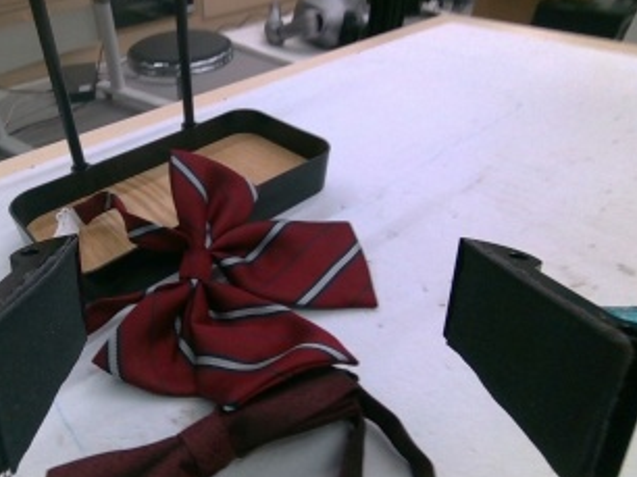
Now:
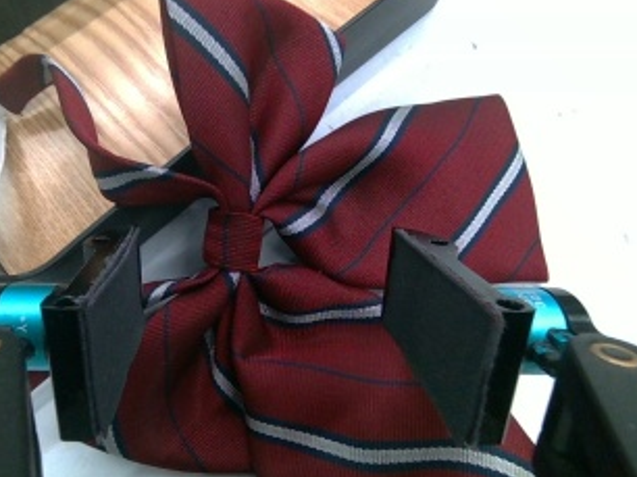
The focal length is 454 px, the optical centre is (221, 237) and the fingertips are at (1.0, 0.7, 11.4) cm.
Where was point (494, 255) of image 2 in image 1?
[342, 290]
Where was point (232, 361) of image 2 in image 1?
[189, 325]
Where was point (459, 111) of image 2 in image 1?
[321, 224]
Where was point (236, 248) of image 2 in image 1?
[196, 267]
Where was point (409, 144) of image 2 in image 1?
[291, 233]
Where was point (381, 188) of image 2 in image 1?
[277, 251]
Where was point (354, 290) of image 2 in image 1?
[262, 299]
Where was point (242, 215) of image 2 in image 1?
[201, 251]
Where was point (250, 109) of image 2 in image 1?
[209, 208]
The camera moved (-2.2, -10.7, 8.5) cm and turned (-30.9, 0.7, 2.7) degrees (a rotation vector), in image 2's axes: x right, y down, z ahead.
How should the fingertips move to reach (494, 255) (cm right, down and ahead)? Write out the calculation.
Same point in image 1: (342, 290)
Lens distortion: small
Without the rotation = (342, 290) rotated by (30.9, -0.7, -2.7) degrees = (343, 26)
Disparity in y = 26 - 255 = -229 px
Pixels from centre = 26 - 237 = -211 px
Depth = (focal length * move down - pixels from centre * move ahead) / disparity = (454 * (-10.7) - (-211) * 8.5) / (-229) = (-4857.8 - (-1793.5)) / (-229) = -3064.3 / (-229) = 13.4 cm
Right of the camera = (x - centre x) * depth / focal length = (494 - 221) * 13.4 / 454 = 8.1 cm
Down from the camera = (y - centre y) * depth / focal length = (255 - 237) * 13.4 / 454 = 0.5 cm
From the fingertips = (right, down, depth) - fingertips = (8.1, 0.5, 13.4) - (1.0, 0.7, 11.4) = (7.1, -0.2, 2.0) cm
Would the fingertips close on that exact spot? no
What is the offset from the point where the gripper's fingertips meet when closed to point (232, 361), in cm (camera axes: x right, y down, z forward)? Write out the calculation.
Same point in image 1: (189, 325)
Lens distortion: small
Without the rotation = (189, 325) rotated by (30.9, -0.7, -2.7) degrees = (180, 74)
Disparity in y = 74 - 361 = -287 px
Pixels from centre = 74 - 237 = -163 px
Depth = (focal length * move down - pixels from centre * move ahead) / disparity = (454 * (-10.7) - (-163) * 8.5) / (-287) = (-4857.8 - (-1385.5)) / (-287) = -3472.3 / (-287) = 12.1 cm
Right of the camera = (x - centre x) * depth / focal length = (232 - 221) * 12.1 / 454 = 0.3 cm
Down from the camera = (y - centre y) * depth / focal length = (361 - 237) * 12.1 / 454 = 3.3 cm
From the fingertips = (right, down, depth) - fingertips = (0.3, 3.3, 12.1) - (1.0, 0.7, 11.4) = (-0.7, 2.6, 0.7) cm
Would the fingertips close on that exact spot? no
